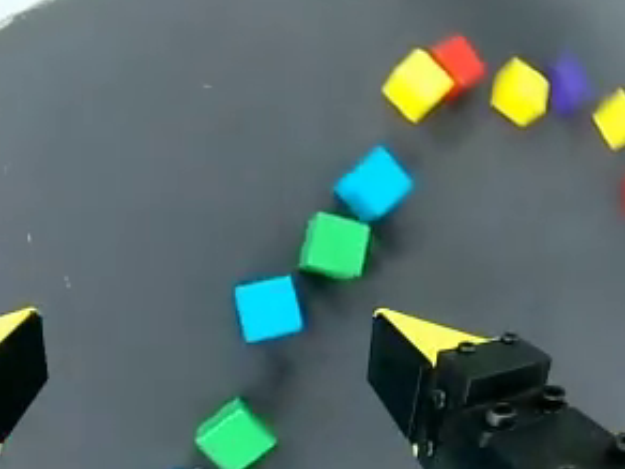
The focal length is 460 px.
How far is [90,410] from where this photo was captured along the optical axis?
9.18 inches

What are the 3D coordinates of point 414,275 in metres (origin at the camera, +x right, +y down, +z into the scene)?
(0.066, 0.027, 0.289)

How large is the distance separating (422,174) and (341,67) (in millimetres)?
94

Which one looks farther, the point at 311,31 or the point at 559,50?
the point at 559,50

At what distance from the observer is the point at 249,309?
0.235m

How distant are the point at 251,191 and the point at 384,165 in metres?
0.082

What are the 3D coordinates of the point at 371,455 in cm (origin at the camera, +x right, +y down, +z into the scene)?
(4.3, 14.2, 26.5)

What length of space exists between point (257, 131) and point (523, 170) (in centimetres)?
20.5

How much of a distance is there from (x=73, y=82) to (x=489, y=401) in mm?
296

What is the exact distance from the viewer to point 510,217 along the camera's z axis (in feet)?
1.024

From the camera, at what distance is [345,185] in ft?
0.875

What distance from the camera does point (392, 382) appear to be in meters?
0.099

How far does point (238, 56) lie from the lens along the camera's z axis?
28.8cm

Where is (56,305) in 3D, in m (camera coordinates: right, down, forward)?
(-0.149, 0.048, 0.238)

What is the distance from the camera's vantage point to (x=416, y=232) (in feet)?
0.965

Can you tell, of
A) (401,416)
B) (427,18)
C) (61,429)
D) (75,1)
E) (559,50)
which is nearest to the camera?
(401,416)

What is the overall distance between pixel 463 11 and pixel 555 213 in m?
0.182

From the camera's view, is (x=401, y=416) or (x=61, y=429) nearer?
(x=401, y=416)

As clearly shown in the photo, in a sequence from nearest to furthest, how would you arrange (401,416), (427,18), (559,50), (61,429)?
(401,416)
(61,429)
(427,18)
(559,50)

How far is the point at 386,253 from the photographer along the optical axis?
11.32 inches

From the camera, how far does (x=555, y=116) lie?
1.114ft

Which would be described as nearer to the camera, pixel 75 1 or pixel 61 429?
pixel 61 429

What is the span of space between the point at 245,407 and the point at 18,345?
0.175 metres
